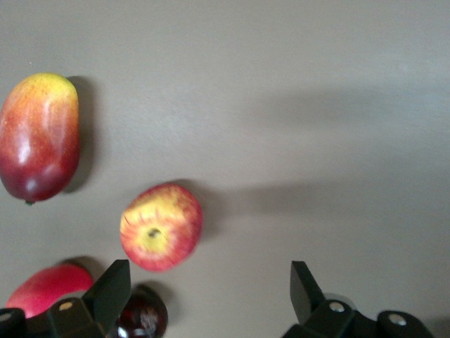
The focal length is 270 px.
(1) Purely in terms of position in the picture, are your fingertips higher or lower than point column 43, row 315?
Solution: The fingertips are higher in the picture.
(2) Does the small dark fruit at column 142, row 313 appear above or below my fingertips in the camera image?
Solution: In the camera image, the small dark fruit at column 142, row 313 is below the fingertips.
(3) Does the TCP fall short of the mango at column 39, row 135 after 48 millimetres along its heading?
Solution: Yes
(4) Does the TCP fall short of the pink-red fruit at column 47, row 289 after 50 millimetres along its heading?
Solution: Yes
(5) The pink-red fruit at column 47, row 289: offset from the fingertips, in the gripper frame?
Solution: It's 0.159 metres left, 0.055 metres down and 0.085 metres forward.
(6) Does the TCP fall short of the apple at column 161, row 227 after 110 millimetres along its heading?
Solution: No
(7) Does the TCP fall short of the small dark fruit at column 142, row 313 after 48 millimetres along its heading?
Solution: Yes
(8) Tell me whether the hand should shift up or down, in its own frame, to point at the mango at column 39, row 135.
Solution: In the gripper's own frame, pointing straight at the mango at column 39, row 135 requires the gripper to move up.
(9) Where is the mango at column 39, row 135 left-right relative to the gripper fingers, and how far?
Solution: About 0.150 metres left.
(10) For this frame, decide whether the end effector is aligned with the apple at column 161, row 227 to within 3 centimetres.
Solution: No
